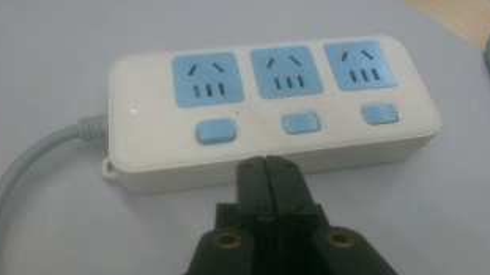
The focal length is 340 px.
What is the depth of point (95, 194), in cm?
17.7
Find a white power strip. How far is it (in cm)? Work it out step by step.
Position in the image: (317, 102)
Opposite edges: (110, 126), (430, 99)
Span in the image = sqrt((430 - 110)^2 + (126 - 99)^2) = 321 px
Physical span: about 16.4 cm
Depth = focal length * physical span / span in the image = 340 * 16.4 / 321 = 17.4 cm
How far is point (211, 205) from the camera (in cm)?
17.8
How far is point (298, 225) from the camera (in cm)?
8.1
